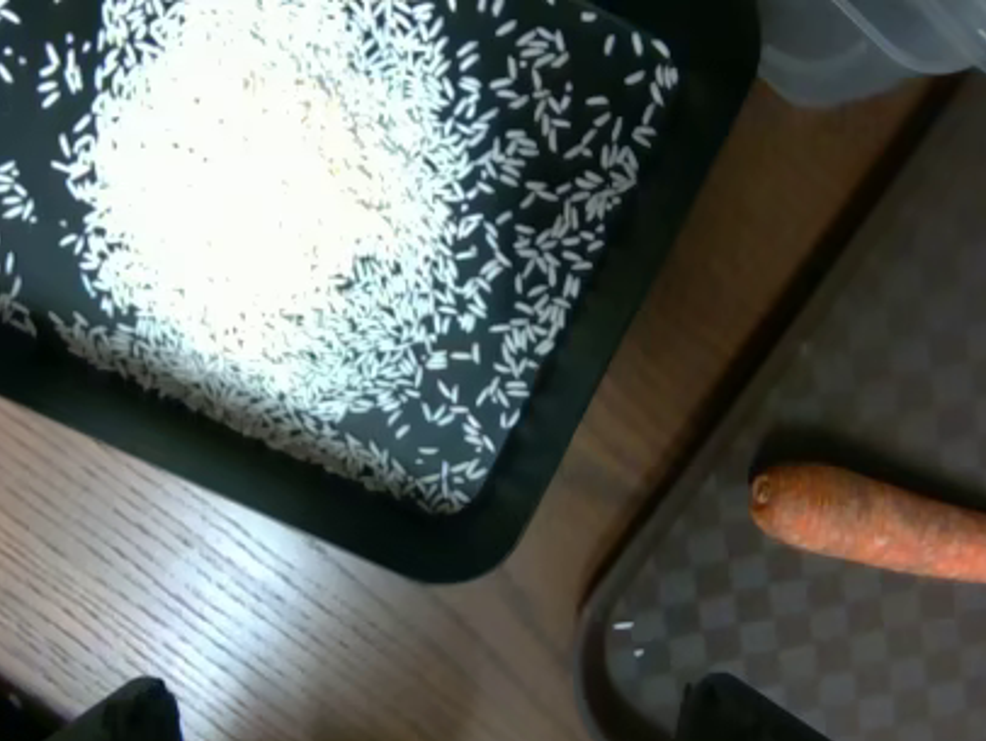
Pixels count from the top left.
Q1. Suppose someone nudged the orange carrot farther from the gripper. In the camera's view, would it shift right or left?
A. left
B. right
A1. B

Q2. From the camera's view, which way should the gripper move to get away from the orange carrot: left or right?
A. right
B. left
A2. B

